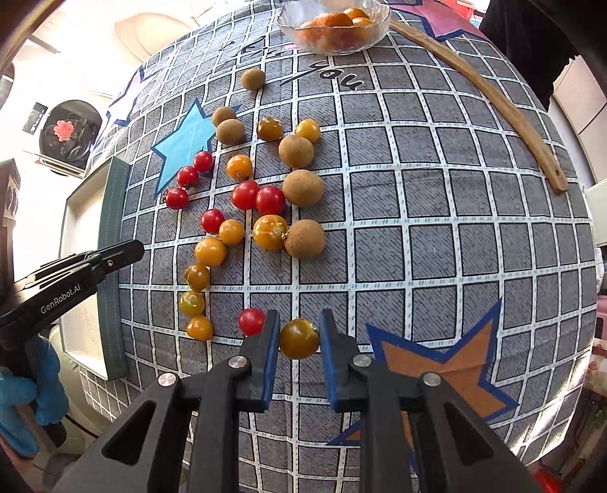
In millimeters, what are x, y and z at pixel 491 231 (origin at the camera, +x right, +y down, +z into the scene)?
(145, -21, 130)

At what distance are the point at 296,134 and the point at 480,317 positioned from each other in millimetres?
198

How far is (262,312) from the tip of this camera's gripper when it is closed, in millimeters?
45

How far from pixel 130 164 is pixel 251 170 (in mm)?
223

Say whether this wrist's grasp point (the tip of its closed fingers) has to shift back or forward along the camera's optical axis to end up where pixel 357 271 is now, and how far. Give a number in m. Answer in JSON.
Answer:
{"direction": "forward", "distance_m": 0.027}

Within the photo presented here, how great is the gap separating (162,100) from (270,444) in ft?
1.45

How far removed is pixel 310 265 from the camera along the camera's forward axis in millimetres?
167

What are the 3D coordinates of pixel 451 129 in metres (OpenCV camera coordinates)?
(0.130, -0.110, 0.144)

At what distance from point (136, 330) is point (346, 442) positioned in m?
0.24

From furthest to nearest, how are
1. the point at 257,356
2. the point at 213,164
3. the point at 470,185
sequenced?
the point at 213,164 > the point at 470,185 > the point at 257,356

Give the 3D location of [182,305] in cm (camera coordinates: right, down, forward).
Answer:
(-9.5, 3.8, 17.4)

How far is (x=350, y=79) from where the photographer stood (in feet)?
0.57

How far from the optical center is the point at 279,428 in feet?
0.52

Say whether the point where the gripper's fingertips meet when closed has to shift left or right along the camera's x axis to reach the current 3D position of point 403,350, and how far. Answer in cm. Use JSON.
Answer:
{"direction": "right", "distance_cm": 7.2}

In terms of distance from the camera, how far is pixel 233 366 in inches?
2.89

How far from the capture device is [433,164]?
0.480ft

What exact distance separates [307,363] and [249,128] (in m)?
0.21

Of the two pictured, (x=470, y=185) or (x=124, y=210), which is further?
(x=124, y=210)

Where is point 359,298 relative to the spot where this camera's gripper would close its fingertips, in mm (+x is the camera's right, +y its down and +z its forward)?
(41, -10, 25)

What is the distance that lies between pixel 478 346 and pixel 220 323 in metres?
0.20

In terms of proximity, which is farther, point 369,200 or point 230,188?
point 230,188

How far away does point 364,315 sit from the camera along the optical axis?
0.15 metres

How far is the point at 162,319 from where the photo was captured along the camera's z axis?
0.661 ft

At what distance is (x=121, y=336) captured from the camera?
216 mm

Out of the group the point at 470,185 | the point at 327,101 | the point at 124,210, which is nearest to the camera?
the point at 470,185

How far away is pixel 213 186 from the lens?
7.84 inches

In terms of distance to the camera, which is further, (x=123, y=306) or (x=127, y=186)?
(x=127, y=186)
